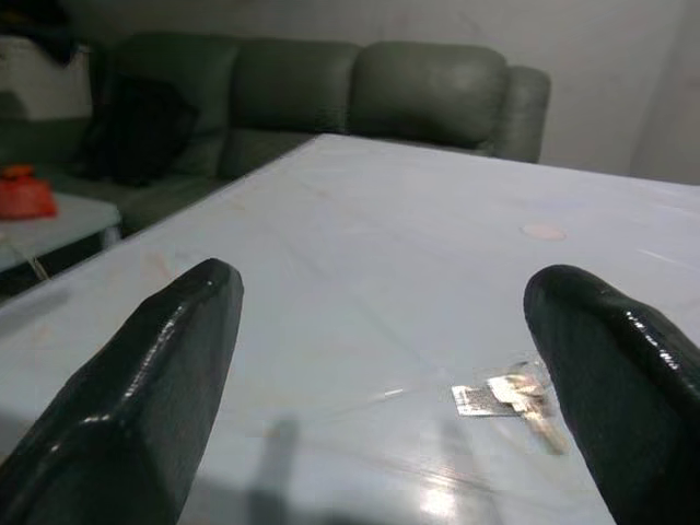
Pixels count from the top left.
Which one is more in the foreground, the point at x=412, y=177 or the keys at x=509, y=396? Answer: The keys at x=509, y=396.
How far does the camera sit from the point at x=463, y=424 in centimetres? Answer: Around 22.5 centimetres.
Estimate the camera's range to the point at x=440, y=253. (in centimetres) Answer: Around 41.9 centimetres.
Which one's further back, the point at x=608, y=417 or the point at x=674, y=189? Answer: The point at x=674, y=189.
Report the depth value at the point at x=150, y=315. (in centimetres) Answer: Around 7.1 centimetres.
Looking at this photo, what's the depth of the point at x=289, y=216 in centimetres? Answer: Around 47.8 centimetres.
